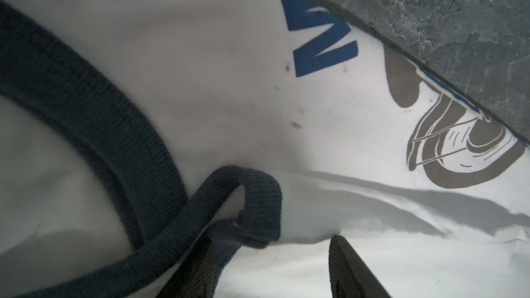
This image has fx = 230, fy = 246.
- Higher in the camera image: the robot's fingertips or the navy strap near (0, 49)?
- The navy strap near (0, 49)
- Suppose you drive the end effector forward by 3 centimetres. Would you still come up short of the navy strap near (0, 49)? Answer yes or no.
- No
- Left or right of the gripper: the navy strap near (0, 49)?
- Left
